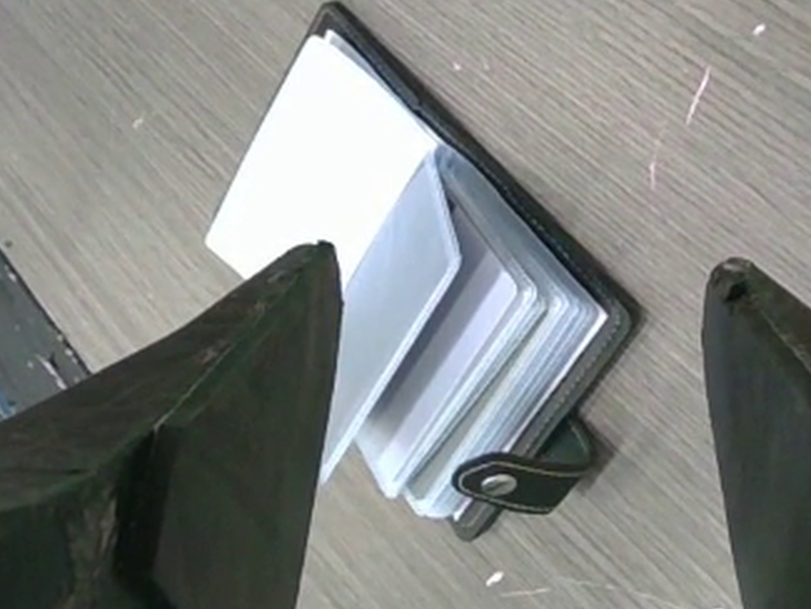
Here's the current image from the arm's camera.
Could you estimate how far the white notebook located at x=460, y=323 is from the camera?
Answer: 319mm.
